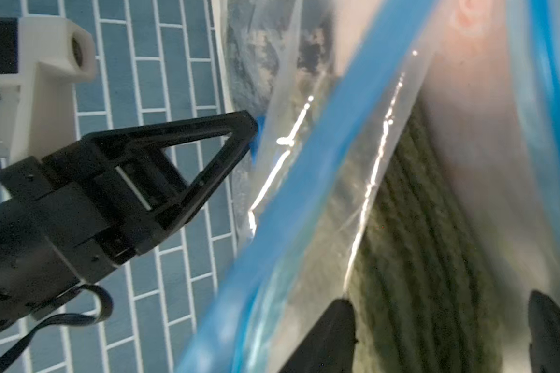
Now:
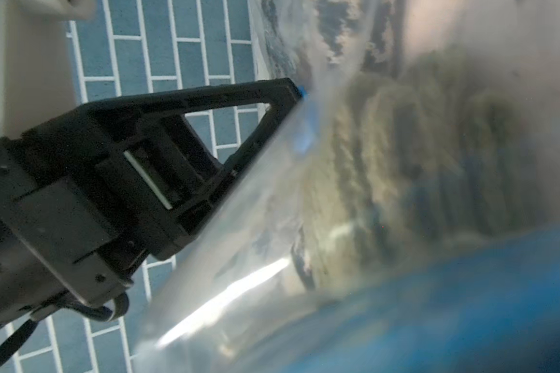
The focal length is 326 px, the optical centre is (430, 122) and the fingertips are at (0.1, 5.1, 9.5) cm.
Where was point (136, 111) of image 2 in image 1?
[126, 137]
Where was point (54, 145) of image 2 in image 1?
[65, 164]
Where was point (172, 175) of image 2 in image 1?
[152, 187]
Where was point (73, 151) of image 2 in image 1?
[78, 168]
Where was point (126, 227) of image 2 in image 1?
[115, 223]
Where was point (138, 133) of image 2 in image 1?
[127, 153]
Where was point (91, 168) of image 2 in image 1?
[91, 180]
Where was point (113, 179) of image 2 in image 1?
[107, 188]
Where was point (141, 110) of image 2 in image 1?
[130, 137]
